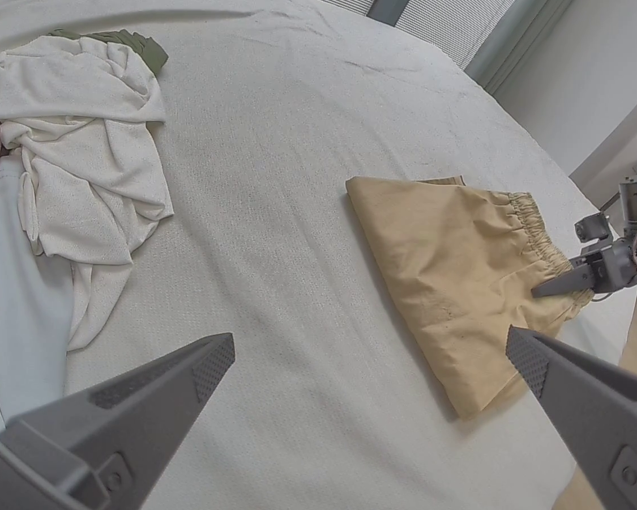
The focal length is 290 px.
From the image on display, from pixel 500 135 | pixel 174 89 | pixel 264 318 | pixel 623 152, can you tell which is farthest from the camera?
pixel 623 152

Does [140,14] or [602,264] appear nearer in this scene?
[602,264]

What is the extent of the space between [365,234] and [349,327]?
0.10m

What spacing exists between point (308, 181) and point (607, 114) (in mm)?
1951

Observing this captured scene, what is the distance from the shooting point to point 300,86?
404 millimetres

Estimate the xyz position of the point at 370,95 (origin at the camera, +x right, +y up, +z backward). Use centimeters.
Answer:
(9.1, 29.4, -48.3)

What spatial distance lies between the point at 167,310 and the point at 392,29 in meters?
1.40

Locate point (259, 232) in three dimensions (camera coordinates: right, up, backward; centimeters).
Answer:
(-5.2, 1.9, -25.5)

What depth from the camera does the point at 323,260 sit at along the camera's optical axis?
0.870 feet

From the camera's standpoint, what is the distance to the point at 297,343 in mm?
217

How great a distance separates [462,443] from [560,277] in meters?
0.21

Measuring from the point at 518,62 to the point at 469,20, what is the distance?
19.41 inches

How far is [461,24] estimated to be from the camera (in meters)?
1.16

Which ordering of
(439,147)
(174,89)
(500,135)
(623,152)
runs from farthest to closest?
(623,152) > (500,135) > (439,147) > (174,89)

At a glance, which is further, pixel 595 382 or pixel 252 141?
pixel 252 141

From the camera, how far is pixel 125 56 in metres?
0.23

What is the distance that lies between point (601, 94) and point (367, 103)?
1.77 m

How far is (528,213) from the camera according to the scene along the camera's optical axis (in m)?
0.33

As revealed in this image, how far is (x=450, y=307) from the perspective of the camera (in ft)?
0.80

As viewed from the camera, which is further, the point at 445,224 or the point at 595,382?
the point at 445,224

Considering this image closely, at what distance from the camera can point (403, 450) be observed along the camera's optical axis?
0.642 ft

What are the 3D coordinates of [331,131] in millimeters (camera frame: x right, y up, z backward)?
(15, 166, -372)

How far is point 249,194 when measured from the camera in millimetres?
271
